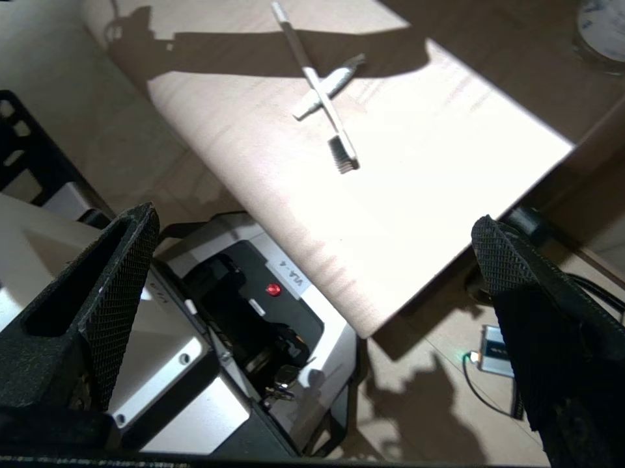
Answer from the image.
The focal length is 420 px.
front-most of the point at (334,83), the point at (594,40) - the point at (594,40)
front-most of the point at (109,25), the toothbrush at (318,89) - the toothbrush at (318,89)
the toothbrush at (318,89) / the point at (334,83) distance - 0.6 inches
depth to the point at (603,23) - 10.9 inches
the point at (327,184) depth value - 13.7 inches
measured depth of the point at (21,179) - 21.0 inches
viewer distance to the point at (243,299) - 34.7 inches
